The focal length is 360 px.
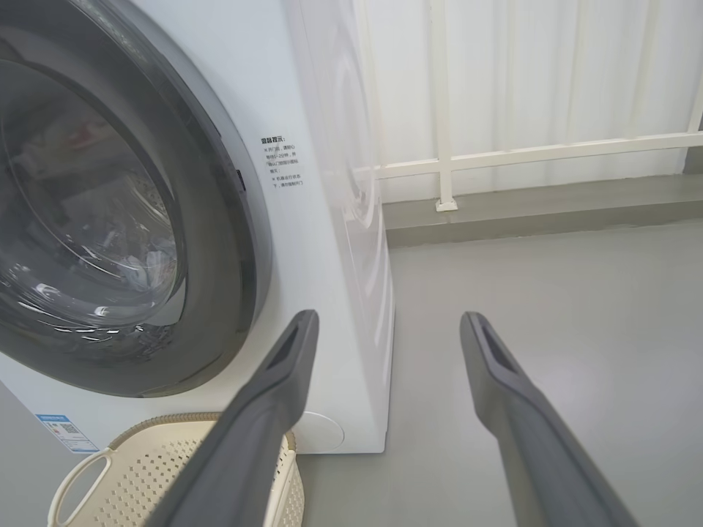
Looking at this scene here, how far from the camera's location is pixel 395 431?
0.610 meters

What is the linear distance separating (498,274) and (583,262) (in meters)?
0.239

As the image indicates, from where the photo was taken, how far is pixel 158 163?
333mm

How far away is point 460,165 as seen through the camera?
1.253 m

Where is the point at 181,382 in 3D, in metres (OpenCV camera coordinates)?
(-0.211, 0.148, 0.447)

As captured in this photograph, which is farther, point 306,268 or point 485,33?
point 485,33

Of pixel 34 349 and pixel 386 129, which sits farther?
pixel 386 129

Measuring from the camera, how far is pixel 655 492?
43.3 centimetres

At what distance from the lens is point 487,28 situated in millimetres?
1084

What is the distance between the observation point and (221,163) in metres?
0.315

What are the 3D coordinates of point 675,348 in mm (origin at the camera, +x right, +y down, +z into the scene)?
(635, 165, 638)

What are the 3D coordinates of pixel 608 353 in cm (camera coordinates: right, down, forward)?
(51.3, 17.8, 66.6)

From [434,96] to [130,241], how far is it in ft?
3.464

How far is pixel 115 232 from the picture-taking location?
0.437 meters

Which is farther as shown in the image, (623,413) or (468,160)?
(468,160)

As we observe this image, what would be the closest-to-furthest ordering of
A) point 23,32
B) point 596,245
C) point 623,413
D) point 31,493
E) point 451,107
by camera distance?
point 23,32 < point 623,413 < point 31,493 < point 596,245 < point 451,107

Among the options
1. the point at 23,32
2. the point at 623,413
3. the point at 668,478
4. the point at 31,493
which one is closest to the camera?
the point at 23,32

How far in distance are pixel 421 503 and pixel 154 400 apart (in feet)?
1.415

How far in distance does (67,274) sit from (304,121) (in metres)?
0.393

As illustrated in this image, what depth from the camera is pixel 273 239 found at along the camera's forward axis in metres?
0.391

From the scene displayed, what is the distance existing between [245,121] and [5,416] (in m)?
0.997

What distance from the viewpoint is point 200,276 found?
14.91 inches

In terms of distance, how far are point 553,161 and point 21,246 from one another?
1.437 m
